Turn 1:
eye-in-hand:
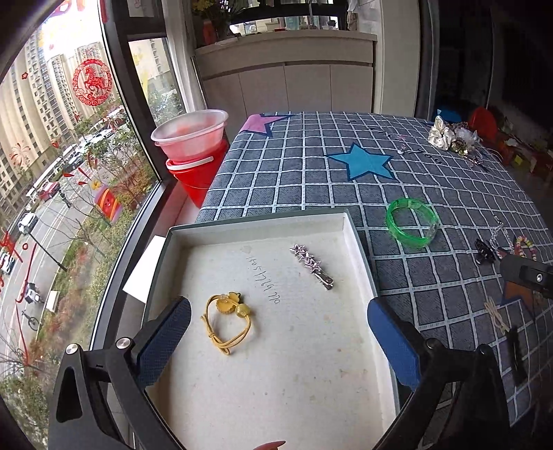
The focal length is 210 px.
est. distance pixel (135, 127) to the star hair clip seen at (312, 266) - 45 inches
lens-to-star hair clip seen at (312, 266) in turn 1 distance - 8 inches
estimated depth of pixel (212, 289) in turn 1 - 8 inches
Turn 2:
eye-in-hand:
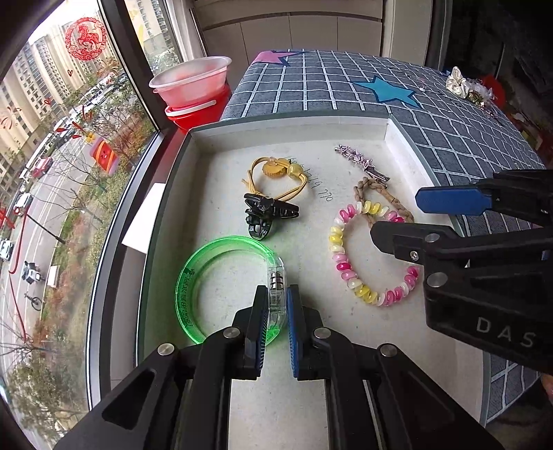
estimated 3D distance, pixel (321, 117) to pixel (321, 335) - 7 inches
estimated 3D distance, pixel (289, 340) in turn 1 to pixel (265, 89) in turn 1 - 55 inches
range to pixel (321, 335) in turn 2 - 3 inches
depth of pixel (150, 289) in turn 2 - 4 inches
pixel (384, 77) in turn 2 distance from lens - 12 inches
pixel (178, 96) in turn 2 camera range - 27 inches
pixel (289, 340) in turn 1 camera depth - 7 inches
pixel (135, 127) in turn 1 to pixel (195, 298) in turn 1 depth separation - 24 inches
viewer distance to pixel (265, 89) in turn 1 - 44 inches
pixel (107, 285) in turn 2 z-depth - 22 inches
